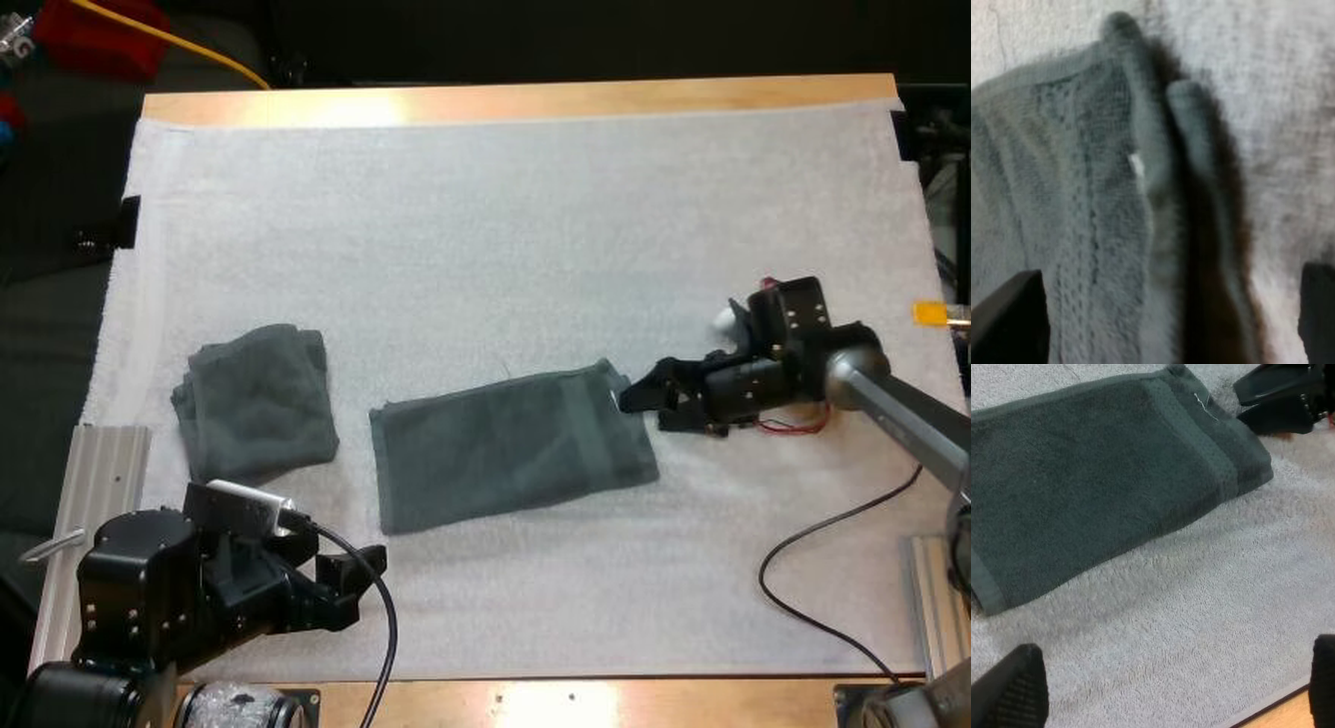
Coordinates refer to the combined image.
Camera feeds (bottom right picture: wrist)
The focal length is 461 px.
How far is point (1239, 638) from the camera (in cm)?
37.9
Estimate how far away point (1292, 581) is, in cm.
42.5
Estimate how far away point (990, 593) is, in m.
0.297
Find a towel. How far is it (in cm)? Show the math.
Location: (1082, 493)
Opposite edges: (1052, 392), (1128, 550)
Size in pixels = sqrt((1128 - 1052)^2 + (550 - 392)^2) = 175 px
True size ≈ 14.2 cm
Depth = focal length * true size / size in pixels = 461 * 14.2 / 175 = 37.4 cm
